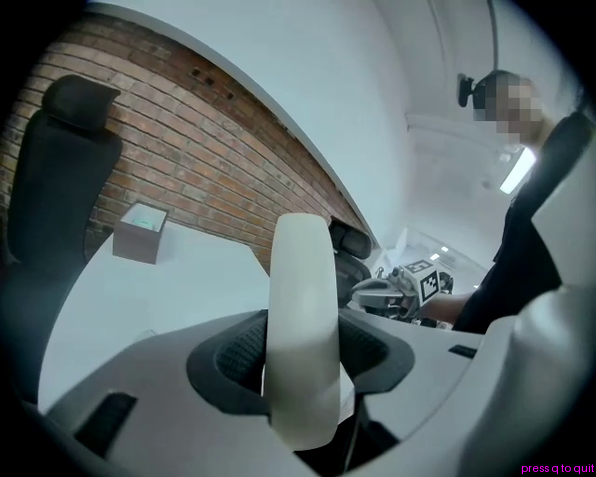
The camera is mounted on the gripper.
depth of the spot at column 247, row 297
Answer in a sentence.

The depth is 0.424 m.

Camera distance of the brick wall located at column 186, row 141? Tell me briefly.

Looks like 0.426 m.

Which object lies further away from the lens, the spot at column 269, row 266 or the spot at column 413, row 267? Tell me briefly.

The spot at column 269, row 266, I'd say.

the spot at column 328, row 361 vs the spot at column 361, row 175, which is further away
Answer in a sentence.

It would be the spot at column 361, row 175.

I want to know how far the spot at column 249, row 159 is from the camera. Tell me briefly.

Estimated at 0.639 m.

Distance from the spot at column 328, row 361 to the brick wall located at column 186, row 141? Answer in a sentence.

I'd say 0.786 m.

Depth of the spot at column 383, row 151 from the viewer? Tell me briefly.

Approximately 1.119 m.

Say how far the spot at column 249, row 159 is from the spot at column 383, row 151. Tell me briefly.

Around 1.259 m, point to point.

